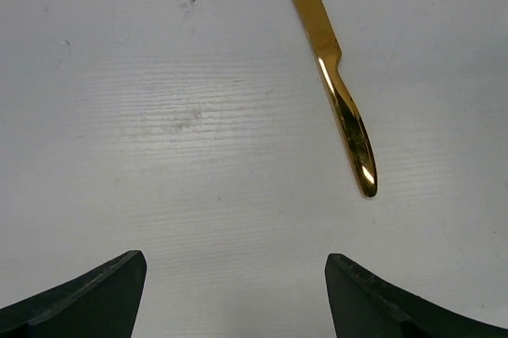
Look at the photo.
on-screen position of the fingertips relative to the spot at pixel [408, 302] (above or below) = above
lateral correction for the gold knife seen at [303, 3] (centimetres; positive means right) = 4.3
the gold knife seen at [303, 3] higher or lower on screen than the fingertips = higher
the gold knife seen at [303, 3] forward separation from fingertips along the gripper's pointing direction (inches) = 7.8
